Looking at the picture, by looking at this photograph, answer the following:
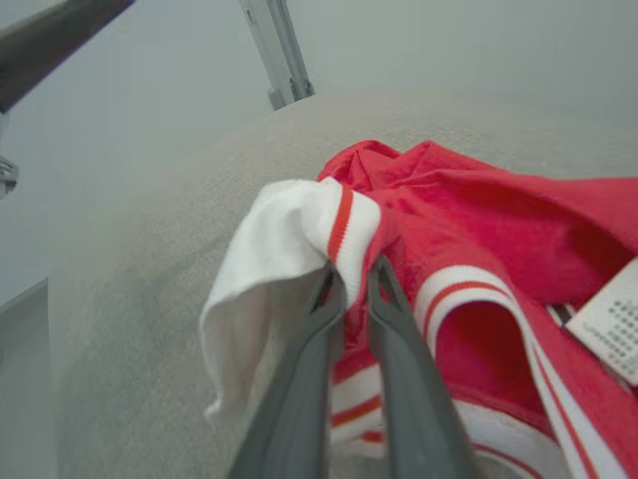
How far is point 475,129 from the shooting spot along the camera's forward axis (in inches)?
12.00

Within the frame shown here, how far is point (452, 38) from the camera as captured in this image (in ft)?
2.00

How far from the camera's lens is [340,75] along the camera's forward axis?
0.92 m

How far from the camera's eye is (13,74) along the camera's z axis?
19.2 cm

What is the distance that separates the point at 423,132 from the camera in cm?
32.2

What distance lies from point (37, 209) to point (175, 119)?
1.381 feet

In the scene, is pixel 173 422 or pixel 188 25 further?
pixel 188 25

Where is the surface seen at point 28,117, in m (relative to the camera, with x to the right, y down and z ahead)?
(-0.685, -0.289, 0.807)

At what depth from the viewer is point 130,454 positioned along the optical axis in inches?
7.05

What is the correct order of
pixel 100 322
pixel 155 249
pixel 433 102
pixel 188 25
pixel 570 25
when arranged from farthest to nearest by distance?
pixel 188 25 → pixel 570 25 → pixel 433 102 → pixel 155 249 → pixel 100 322

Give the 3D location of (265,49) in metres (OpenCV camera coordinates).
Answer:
(-0.165, -0.595, 1.042)

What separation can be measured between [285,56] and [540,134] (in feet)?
3.22

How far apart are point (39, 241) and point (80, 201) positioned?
138 mm

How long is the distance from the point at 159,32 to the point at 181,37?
0.05 metres

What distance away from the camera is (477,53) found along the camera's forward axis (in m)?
0.59

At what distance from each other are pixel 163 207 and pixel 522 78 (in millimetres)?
609

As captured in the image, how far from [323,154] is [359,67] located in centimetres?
62.8

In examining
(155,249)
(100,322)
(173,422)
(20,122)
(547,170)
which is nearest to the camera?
(173,422)

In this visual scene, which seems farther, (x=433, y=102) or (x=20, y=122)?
(x=20, y=122)

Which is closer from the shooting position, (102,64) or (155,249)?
(155,249)

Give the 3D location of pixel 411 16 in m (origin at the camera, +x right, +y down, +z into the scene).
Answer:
(0.189, -0.456, 0.655)

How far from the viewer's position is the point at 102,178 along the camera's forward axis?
0.95 m

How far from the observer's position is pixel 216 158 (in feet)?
1.35
